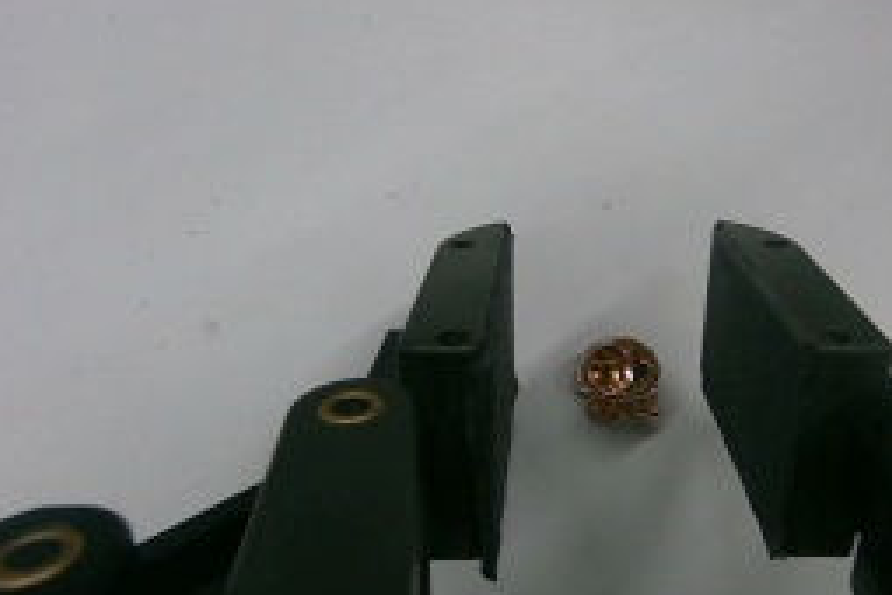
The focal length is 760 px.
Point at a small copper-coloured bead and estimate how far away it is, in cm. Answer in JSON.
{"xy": [617, 369], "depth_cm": 11.0}
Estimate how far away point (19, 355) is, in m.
0.113
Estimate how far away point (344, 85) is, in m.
0.143
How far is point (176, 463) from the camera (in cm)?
10.6
